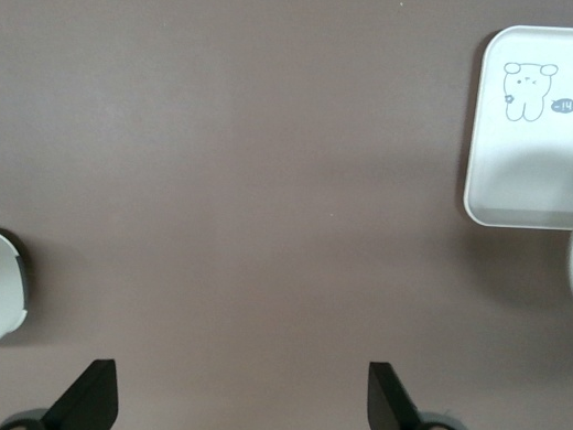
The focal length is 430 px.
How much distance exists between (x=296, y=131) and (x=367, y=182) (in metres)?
0.102

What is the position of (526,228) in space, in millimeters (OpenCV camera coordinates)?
(290, 17, 526)

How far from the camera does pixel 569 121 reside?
50.0 cm

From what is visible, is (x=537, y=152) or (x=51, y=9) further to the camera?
(x=537, y=152)

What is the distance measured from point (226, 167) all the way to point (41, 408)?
409 mm

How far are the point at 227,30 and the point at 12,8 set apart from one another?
0.235 m

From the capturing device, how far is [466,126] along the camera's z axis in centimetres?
50.1

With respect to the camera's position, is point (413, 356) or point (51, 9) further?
point (413, 356)

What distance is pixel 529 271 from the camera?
1.761 ft

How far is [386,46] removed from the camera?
1.577 ft

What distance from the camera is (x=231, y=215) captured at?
0.508m

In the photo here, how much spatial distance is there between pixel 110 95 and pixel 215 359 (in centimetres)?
34.6

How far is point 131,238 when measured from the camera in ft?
1.667

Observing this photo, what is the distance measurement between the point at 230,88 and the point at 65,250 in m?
0.279

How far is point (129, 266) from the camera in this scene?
515 millimetres

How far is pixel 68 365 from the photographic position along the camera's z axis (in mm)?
536

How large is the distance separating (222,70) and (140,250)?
0.765 feet

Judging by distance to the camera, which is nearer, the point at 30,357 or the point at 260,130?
the point at 260,130

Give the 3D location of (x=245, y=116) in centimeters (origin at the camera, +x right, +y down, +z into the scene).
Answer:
(-4.8, -11.2, 48.8)

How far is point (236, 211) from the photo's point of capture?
50.8 cm

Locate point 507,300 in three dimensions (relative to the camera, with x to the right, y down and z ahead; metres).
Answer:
(0.277, 0.108, 0.543)
